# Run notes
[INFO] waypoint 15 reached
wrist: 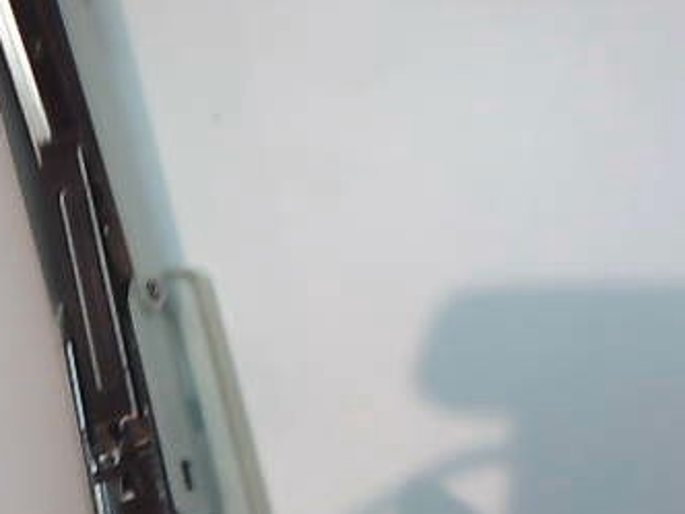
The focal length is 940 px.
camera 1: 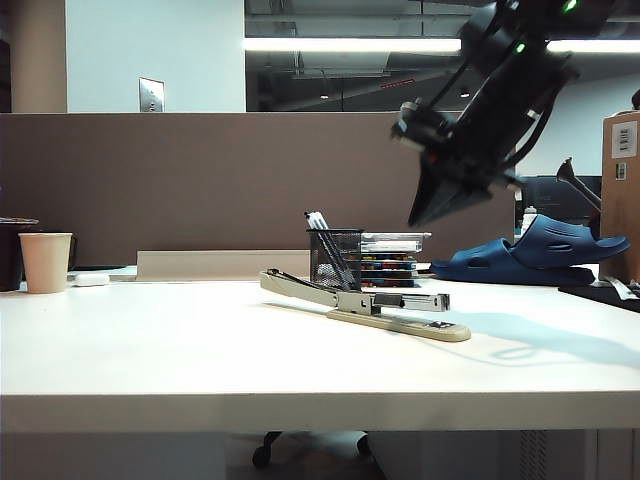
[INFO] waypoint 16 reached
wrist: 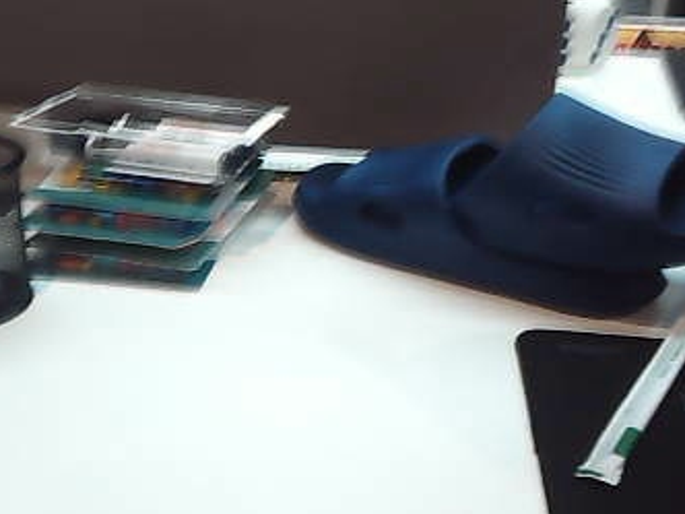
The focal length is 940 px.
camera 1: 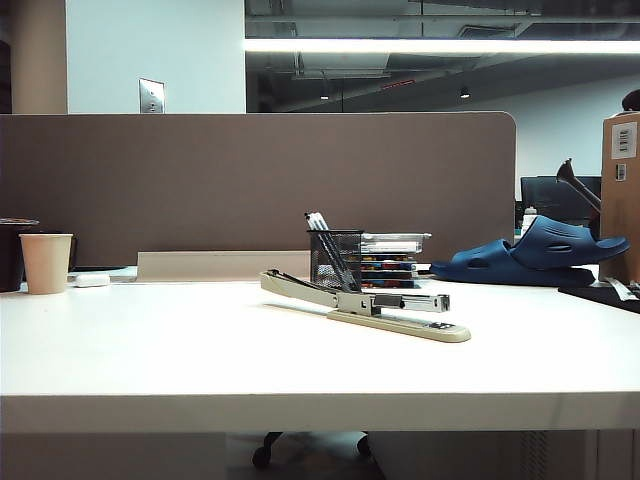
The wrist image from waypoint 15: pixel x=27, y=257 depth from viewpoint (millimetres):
238
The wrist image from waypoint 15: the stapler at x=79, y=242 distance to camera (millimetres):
204
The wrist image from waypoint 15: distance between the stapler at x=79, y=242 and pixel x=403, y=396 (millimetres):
80
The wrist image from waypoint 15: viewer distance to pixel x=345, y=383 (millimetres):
213
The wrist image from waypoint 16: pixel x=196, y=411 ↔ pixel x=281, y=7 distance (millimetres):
390
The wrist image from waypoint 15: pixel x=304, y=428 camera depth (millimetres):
213
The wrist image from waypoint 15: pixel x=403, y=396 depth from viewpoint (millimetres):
210
